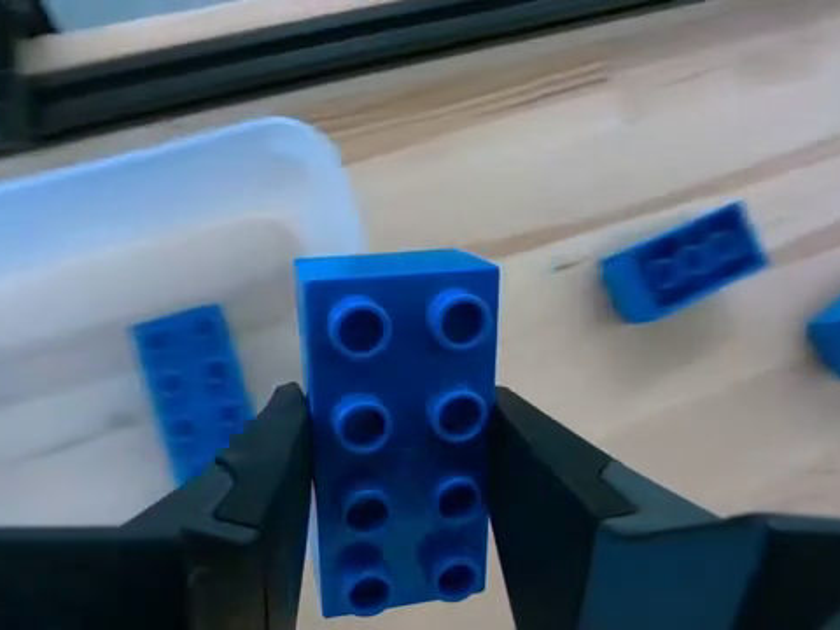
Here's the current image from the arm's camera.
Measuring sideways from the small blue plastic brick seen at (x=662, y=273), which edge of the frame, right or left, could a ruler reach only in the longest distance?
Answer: Left
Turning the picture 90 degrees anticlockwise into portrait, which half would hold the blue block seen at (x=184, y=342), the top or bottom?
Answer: Bottom
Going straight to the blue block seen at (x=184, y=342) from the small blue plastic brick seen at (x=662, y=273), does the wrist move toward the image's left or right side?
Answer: Left
